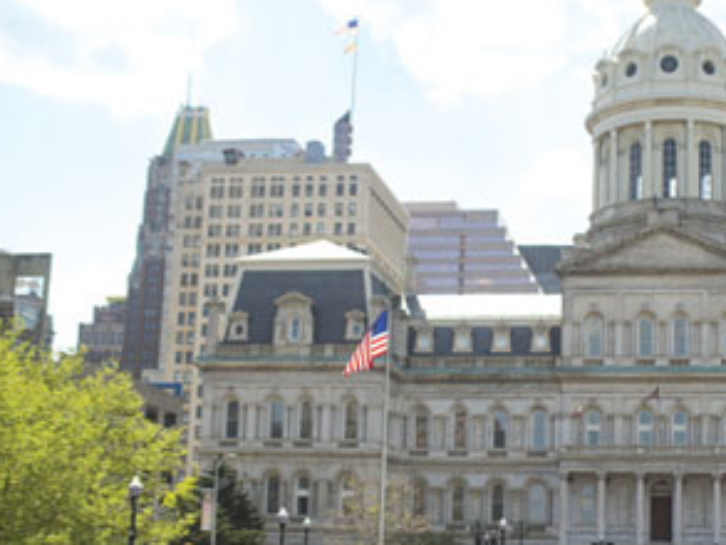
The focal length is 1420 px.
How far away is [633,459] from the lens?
257ft

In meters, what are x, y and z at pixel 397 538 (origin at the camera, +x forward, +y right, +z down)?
(77.56, 1.91, 14.59)

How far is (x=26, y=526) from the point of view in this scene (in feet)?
142

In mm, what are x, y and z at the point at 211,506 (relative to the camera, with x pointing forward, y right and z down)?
(57990, -6056, 9464)

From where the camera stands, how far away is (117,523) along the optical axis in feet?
160

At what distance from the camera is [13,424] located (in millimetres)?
42756

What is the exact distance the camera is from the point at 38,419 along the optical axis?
47372mm

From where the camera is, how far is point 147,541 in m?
51.5

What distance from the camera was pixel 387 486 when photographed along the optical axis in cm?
7948

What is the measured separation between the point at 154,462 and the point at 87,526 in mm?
7278

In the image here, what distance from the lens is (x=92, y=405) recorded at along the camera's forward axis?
54554 millimetres

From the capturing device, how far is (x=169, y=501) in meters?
53.0

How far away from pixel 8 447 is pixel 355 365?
22304 mm

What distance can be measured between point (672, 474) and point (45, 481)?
144 ft

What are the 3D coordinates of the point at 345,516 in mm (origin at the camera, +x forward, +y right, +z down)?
(79763, -947, 13696)
